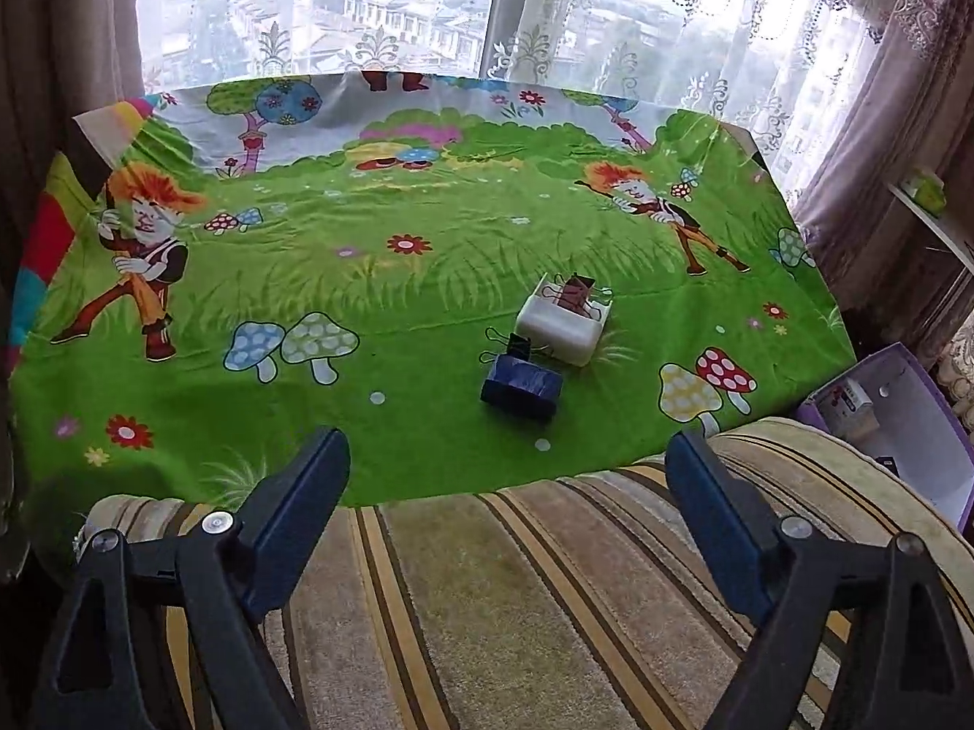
**I'm curious how wide the dark blue block near (519, 387) is.**
4.8 centimeters

**Where along the depth axis is the white holder near (572, 337), counting from the camera?**
32.7 centimeters

**In terms of depth, which comes first from the camera: the dark blue block near (519, 387) or the striped cushion near (548, 614)?**
the striped cushion

